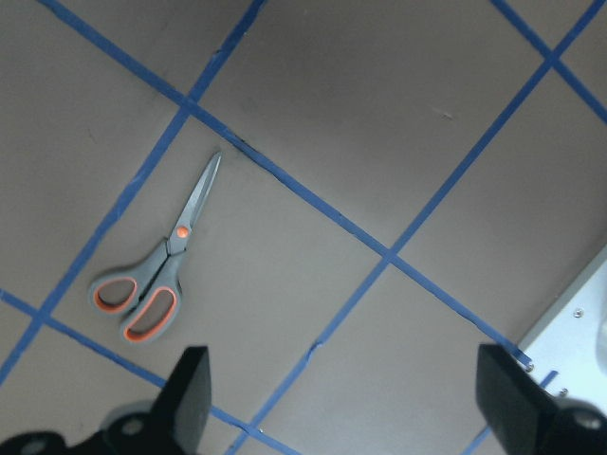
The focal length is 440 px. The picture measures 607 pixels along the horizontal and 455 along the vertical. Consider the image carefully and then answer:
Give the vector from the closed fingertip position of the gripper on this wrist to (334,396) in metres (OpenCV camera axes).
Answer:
(0.017, 0.125, 0.311)

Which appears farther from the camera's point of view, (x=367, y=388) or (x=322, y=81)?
(x=367, y=388)

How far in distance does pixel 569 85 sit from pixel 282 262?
1.077 ft

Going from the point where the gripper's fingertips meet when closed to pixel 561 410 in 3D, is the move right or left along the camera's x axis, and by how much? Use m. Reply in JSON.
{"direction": "right", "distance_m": 0.050}

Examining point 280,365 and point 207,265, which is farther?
point 280,365

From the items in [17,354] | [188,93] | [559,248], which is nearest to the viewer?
[188,93]

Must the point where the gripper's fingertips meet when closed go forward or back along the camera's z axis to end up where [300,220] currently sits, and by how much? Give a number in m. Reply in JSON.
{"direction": "forward", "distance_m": 0.262}

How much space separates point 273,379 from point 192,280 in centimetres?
13.7

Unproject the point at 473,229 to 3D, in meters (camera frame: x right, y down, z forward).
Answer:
(0.170, 0.004, 0.448)

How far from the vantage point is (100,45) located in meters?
0.36

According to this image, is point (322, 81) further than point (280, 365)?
No

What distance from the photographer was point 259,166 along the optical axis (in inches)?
16.02

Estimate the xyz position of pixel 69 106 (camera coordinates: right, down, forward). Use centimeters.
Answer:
(-20.4, -10.3, 37.6)

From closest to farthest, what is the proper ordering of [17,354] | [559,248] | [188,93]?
[188,93] → [17,354] → [559,248]

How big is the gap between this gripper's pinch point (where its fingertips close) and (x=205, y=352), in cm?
5.1

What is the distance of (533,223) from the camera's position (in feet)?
1.49

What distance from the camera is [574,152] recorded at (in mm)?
442

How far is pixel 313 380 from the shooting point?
46.4cm

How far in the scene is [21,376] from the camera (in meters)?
0.42

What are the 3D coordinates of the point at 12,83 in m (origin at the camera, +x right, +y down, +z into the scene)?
(-0.247, -0.120, 0.366)

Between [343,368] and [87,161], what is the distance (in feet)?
1.06

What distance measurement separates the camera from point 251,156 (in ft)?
1.30

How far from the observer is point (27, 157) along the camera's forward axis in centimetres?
38.2

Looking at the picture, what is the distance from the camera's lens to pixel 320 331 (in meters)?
0.45

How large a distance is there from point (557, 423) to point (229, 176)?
344 millimetres

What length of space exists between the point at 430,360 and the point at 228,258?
0.24 meters

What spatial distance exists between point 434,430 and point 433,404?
3.4 cm
